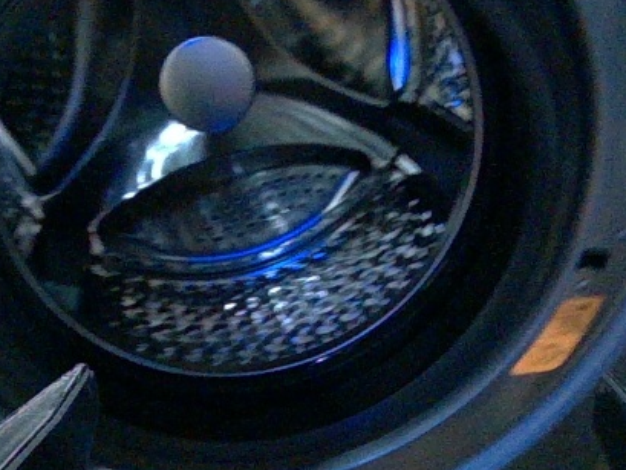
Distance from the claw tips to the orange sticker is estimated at 31.5 cm.
